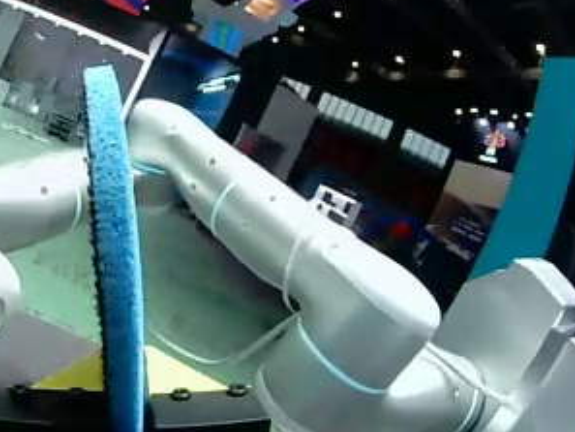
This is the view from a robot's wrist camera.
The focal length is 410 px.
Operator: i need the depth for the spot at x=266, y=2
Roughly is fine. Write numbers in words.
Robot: Twenty feet
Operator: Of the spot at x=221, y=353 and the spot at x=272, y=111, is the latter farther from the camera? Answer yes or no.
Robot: Yes
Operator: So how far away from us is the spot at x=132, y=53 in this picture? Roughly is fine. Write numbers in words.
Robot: Nineteen feet
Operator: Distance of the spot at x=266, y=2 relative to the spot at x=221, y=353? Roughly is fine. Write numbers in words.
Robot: Eighteen feet
